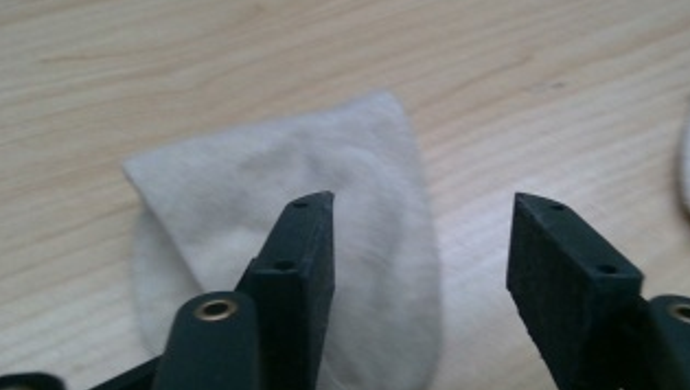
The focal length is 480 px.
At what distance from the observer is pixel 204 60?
0.211 m

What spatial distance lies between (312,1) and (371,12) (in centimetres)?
3.1

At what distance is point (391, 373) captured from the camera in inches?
4.74

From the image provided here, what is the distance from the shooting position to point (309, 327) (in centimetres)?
7.5

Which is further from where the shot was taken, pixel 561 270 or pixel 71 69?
pixel 71 69

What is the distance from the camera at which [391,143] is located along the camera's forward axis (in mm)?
160

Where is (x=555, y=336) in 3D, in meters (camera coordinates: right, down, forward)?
(0.036, 0.024, 0.079)

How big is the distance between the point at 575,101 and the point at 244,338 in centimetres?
17.6

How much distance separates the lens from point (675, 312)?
63 millimetres

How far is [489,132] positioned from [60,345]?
0.509ft

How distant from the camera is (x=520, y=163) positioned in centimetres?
16.9

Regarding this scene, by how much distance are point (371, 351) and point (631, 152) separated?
12.8 centimetres

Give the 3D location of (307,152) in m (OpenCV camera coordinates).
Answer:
(-0.011, -0.012, 0.140)

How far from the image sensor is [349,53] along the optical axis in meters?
0.212

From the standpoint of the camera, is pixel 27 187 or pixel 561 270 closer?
pixel 561 270

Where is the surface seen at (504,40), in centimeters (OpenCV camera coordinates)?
(7.4, -7.1, 21.6)

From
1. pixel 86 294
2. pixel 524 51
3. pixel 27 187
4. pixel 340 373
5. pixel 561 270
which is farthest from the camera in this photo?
pixel 524 51

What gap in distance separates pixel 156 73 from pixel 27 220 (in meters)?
0.079

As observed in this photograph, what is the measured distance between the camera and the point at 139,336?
134mm

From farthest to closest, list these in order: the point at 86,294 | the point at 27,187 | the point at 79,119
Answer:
the point at 79,119
the point at 27,187
the point at 86,294

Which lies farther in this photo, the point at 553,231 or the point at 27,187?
the point at 27,187

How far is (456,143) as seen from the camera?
176 millimetres

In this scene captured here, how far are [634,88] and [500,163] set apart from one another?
7.8 cm
